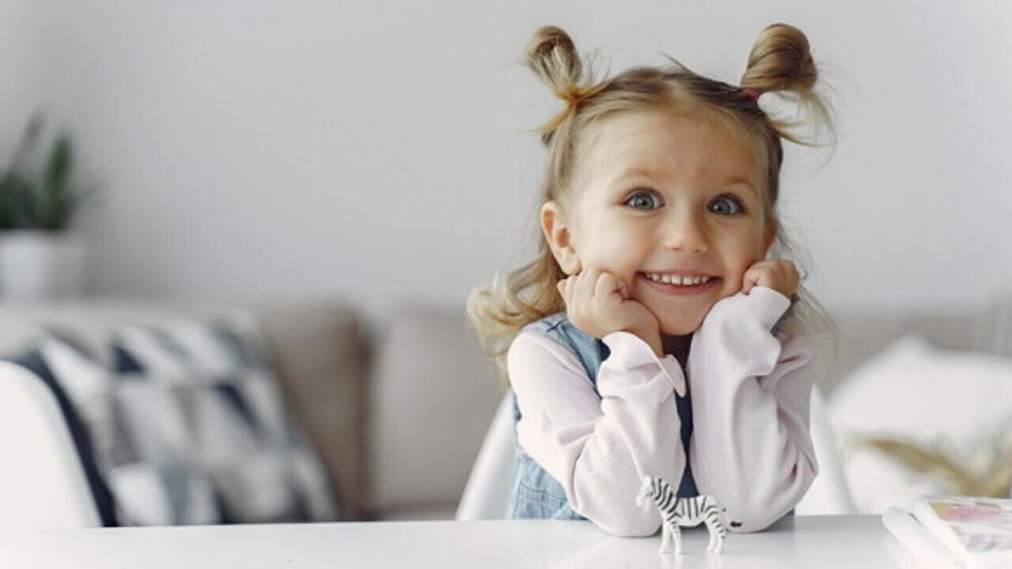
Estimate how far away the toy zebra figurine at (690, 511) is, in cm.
79.0
